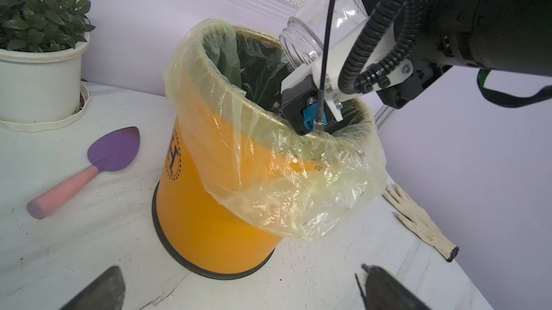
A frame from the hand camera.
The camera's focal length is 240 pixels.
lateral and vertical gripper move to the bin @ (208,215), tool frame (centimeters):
4.7 left; 10.7 down
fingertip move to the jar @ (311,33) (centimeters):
4.8 right; 7.5 up; 14.1 forward
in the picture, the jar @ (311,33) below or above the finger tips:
above
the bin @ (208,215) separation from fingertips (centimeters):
19.2
